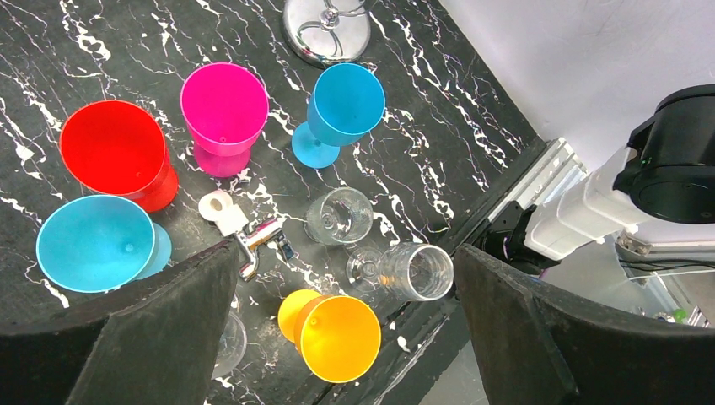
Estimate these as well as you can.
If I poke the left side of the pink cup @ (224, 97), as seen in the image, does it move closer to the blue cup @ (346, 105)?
yes
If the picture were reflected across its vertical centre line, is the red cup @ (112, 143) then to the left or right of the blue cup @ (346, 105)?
right
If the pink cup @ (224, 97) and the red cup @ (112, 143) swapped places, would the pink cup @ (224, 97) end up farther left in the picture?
yes
